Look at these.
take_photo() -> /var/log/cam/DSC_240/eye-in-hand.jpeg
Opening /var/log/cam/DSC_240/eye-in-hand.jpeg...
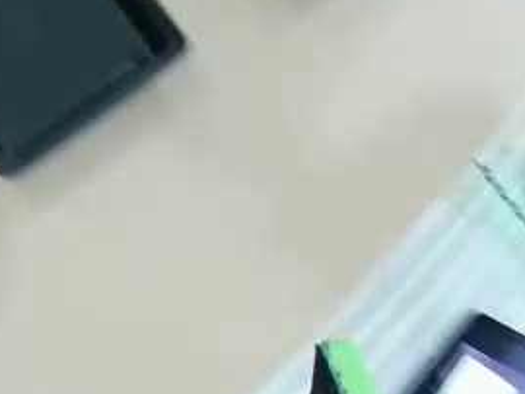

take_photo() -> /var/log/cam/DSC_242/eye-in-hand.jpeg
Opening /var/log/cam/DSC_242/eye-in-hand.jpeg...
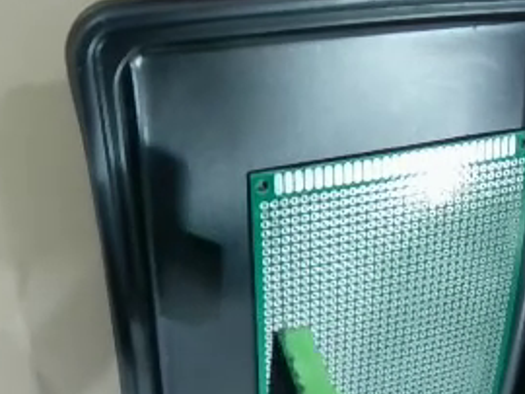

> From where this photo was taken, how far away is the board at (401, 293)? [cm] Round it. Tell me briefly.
19 cm or so.
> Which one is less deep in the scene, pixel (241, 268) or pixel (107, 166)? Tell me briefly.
Closer: pixel (107, 166)
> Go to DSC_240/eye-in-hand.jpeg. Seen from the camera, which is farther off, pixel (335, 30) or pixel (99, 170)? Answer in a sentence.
Pixel (335, 30) sits farther back.
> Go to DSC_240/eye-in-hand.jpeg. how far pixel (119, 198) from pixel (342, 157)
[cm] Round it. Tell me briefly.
Roughly 16 cm.
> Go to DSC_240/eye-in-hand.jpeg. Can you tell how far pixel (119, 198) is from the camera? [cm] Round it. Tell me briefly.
Maybe 42 cm.
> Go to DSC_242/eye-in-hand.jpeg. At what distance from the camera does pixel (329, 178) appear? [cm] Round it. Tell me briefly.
Estimated at 17 cm.
